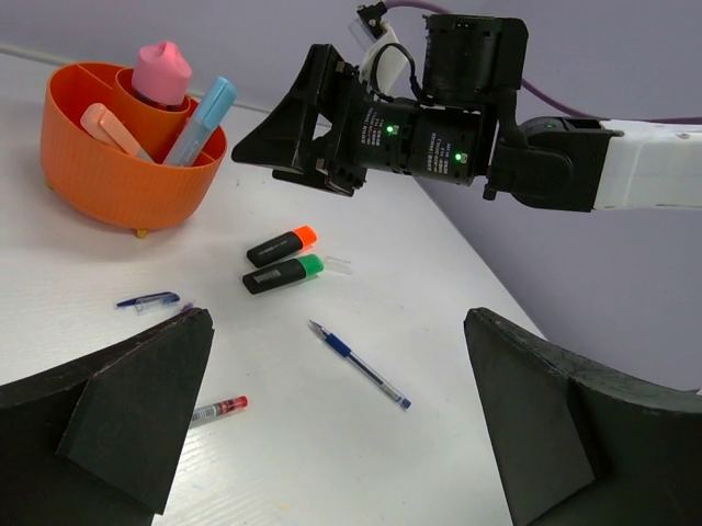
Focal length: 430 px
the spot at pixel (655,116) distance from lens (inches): 26
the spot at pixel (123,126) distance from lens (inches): 13
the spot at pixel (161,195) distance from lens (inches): 15
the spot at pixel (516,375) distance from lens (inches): 4
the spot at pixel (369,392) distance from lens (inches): 17
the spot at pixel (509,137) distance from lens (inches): 12
